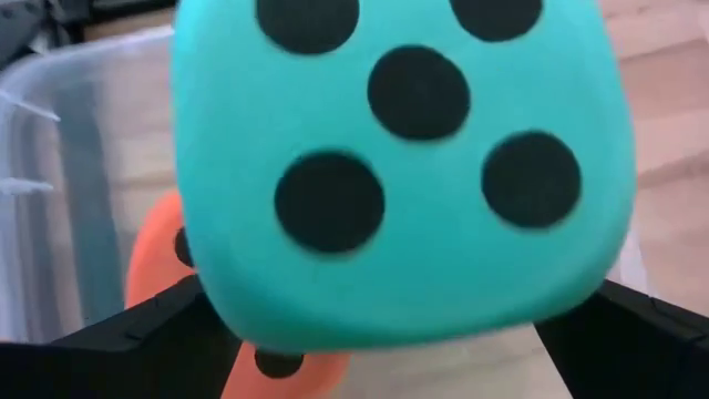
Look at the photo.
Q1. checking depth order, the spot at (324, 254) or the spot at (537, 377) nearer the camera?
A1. the spot at (324, 254)

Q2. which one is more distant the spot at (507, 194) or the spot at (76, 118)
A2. the spot at (76, 118)

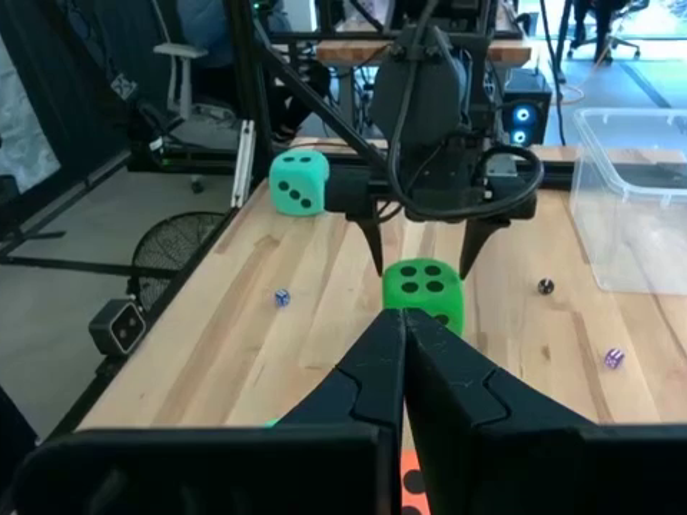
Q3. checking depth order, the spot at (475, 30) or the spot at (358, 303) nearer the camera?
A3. the spot at (475, 30)

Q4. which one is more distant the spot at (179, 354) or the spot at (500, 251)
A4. the spot at (500, 251)

